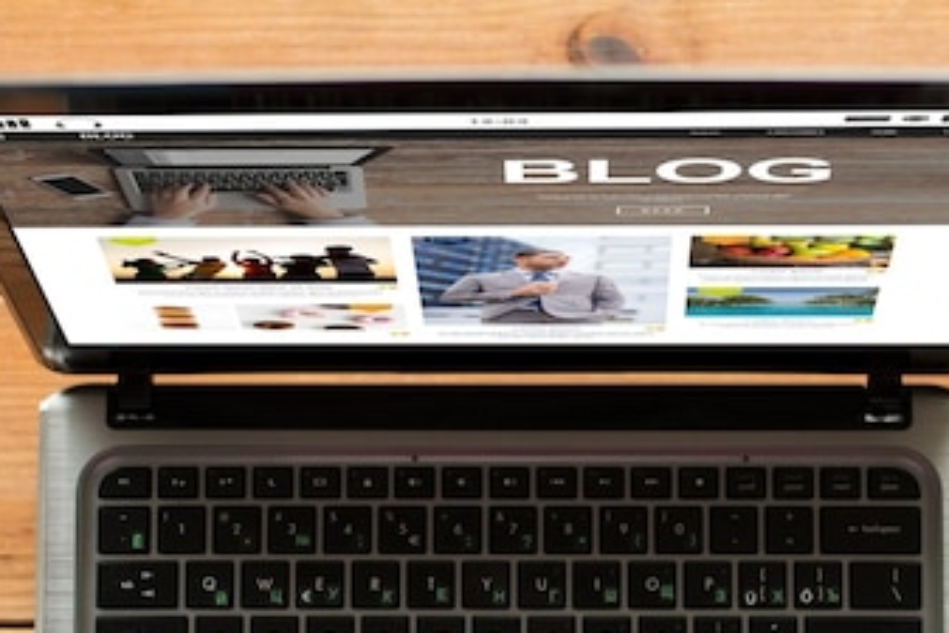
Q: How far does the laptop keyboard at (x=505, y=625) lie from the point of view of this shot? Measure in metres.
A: 0.89 m
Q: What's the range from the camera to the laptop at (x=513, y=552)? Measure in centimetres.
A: 89 cm
